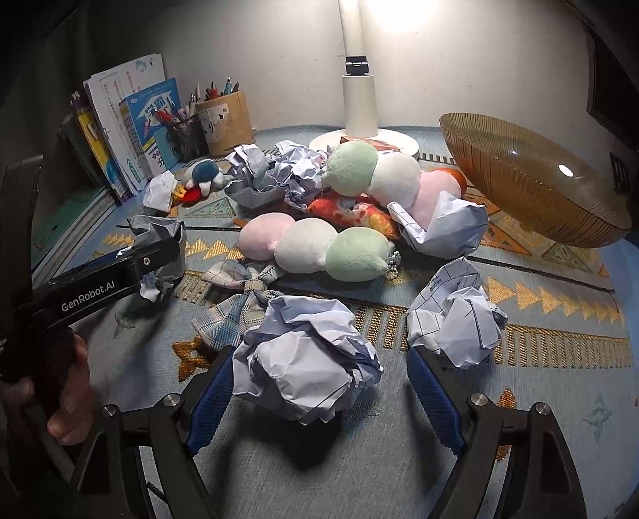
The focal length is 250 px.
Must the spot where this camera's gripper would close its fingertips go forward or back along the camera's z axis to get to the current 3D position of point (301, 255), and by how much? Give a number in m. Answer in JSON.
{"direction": "forward", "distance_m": 0.028}

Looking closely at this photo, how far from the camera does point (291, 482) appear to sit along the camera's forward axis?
0.09 m

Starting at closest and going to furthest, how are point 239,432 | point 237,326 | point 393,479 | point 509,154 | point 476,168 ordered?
point 393,479
point 239,432
point 237,326
point 476,168
point 509,154

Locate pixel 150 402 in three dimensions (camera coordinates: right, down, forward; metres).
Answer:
(-0.119, 0.083, 0.125)

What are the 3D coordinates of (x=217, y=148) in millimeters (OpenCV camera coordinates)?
(-195, -250, 379)

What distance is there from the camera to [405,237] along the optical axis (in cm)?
15.6

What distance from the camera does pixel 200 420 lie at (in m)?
0.06

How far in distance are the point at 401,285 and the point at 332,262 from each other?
51mm

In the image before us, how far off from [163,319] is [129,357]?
0.05 m

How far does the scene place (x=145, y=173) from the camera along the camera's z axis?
398 millimetres

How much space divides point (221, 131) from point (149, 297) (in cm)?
34.2

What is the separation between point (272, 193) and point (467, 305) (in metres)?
0.18

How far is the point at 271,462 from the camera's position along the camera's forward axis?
0.10 meters

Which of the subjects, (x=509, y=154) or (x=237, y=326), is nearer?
(x=237, y=326)

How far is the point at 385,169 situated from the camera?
0.17 metres

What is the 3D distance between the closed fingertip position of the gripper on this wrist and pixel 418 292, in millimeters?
77

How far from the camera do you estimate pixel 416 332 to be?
0.12 meters

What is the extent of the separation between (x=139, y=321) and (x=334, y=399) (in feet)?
0.60

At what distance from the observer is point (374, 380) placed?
102 millimetres

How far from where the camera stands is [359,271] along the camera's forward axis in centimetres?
14.6

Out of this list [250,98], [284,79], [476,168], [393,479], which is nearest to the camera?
[393,479]

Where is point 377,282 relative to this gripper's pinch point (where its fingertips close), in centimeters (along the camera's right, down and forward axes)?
(3.7, -3.7, 3.9)

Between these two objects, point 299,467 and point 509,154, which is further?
point 509,154

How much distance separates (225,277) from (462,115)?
1.161 feet

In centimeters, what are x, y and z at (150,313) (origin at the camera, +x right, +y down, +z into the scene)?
(-14.8, 2.7, 17.4)

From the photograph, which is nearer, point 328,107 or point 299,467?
point 299,467

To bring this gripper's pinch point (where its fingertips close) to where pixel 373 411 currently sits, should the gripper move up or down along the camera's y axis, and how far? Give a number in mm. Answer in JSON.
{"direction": "down", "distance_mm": 30}
